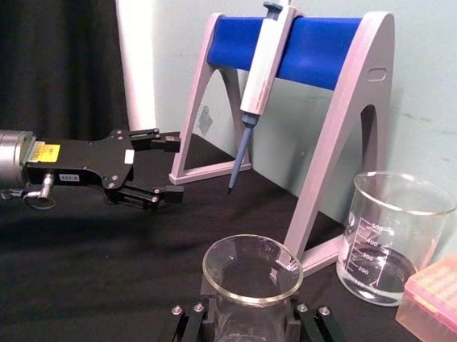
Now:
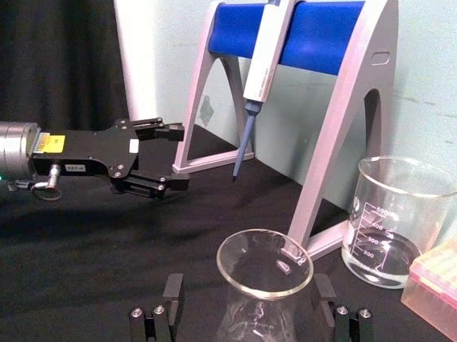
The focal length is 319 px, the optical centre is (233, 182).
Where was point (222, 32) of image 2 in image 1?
[221, 44]
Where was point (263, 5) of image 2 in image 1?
[261, 18]
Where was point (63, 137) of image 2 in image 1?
[58, 146]
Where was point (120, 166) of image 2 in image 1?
[114, 177]
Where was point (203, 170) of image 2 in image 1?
[199, 180]
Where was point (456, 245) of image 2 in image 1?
[452, 264]
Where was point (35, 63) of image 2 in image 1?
[36, 69]
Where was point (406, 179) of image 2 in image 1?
[402, 196]
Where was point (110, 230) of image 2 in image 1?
[103, 240]
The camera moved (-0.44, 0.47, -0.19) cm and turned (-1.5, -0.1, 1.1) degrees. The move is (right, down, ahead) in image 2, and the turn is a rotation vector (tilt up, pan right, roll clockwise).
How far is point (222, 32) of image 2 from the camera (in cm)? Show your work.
Match in image 1: (221, 44)
Lens distortion: small
Without the rotation = (221, 44) rotated by (1.5, 0.1, -1.1) degrees = (219, 34)
Parallax in x = 219 - 222 = -3 px, too small to triangulate
Depth by eye ≈ 46.2 cm
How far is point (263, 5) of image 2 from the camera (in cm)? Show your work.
Match in image 1: (261, 18)
Lens distortion: small
Without the rotation = (261, 18) rotated by (1.5, 0.1, -1.1) degrees = (259, 7)
Parallax in x = 259 - 263 = -4 px, too small to triangulate
Depth by eye ≈ 39.2 cm
